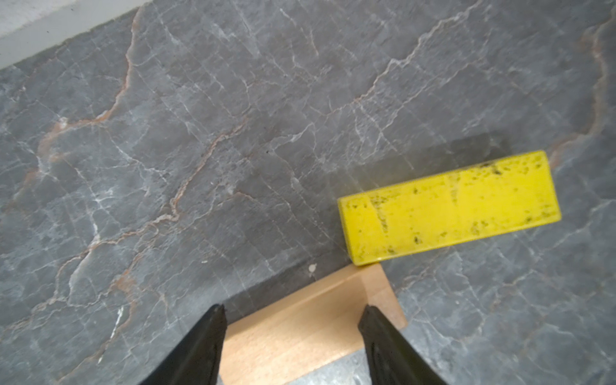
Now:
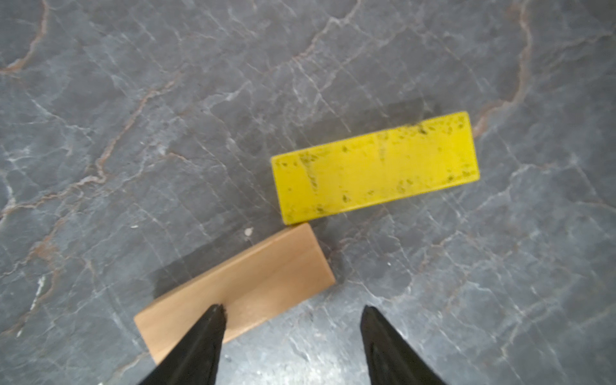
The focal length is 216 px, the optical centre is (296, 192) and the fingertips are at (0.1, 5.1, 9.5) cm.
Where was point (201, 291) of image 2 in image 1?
[273, 326]
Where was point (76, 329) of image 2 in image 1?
[150, 358]
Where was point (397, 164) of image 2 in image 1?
[470, 205]
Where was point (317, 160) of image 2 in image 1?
[387, 202]
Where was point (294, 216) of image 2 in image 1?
[364, 257]
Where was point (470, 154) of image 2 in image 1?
[549, 194]
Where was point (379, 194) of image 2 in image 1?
[452, 235]
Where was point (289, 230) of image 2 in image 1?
[359, 270]
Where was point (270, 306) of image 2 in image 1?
[341, 345]
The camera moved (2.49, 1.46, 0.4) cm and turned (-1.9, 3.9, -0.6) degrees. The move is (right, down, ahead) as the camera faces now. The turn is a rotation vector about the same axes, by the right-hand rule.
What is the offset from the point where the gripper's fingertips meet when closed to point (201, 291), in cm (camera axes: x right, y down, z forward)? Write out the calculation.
Same point in image 1: (273, 326)
Lens distortion: small
Without the rotation = (273, 326) rotated by (1.9, -3.9, 0.6) degrees = (257, 317)
Parallax in x = 257 − 201 = 56 px
Pixels from centre = 257 − 296 = -39 px
Depth = (focal length × move right − pixels from centre × move ahead) / parallax = (216 × 2.49 − (-39) × 0.4) / 56 = (537.84 − (-15.6)) / 56 = 553.44 / 56 = 9.9 cm
Right of the camera ≈ -4.4 cm
Down from the camera ≈ 4.2 cm
Offset = (right, down, depth) − fingertips = (-4.4, 4.2, 9.9) − (0.1, 5.1, 9.5) = (-4.5, -0.9, 0.4) cm
Between the fingers? maybe
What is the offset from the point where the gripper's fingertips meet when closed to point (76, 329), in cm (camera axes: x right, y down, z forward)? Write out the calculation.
Same point in image 1: (150, 358)
Lens distortion: small
Without the rotation = (150, 358) rotated by (1.9, -3.9, 0.6) degrees = (130, 353)
Parallax in x = 130 − 76 = 54 px
Pixels from centre = 130 − 296 = -166 px
Depth = (focal length × move right − pixels from centre × move ahead) / parallax = (216 × 2.49 − (-166) × 0.4) / 54 = (537.84 − (-66.4)) / 54 = 604.24 / 54 = 11.2 cm
Right of the camera ≈ -11.5 cm
Down from the camera ≈ 6.7 cm
Offset = (right, down, depth) − fingertips = (-11.5, 6.7, 11.2) − (0.1, 5.1, 9.5) = (-11.6, 1.6, 1.7) cm
Between the fingers? no
